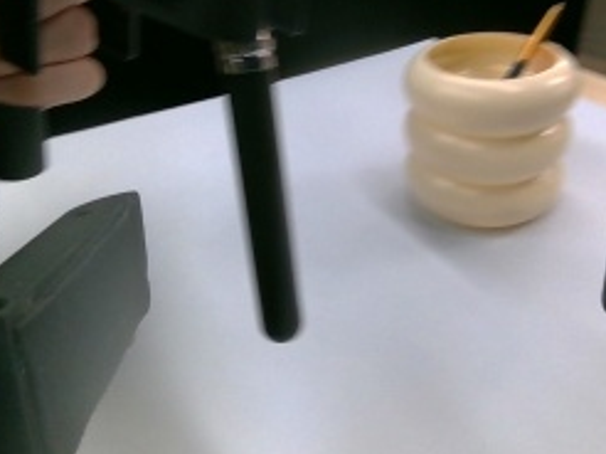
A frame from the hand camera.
The physical length of the brush handle near <262, 210> comes to roughly 6.9cm.
Along the camera's viewing axis, the thin orange-handled brush near <540, 35> is 32.8cm out.
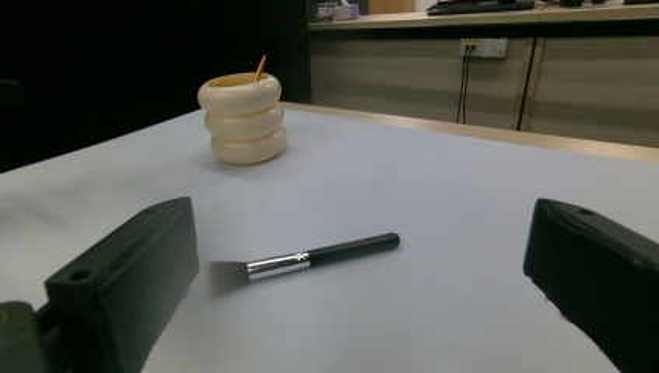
Along the camera's viewing axis, the cream ringed holder near <243, 117> is 39.8cm out.
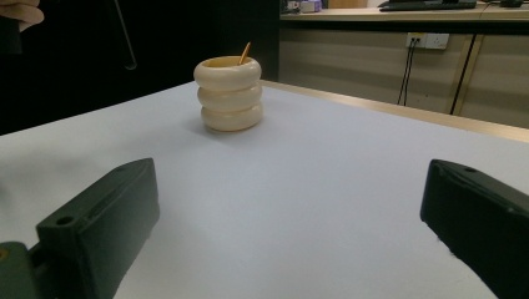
Along the camera's viewing axis, the cream ringed holder near <230, 94> is 39.0cm out.
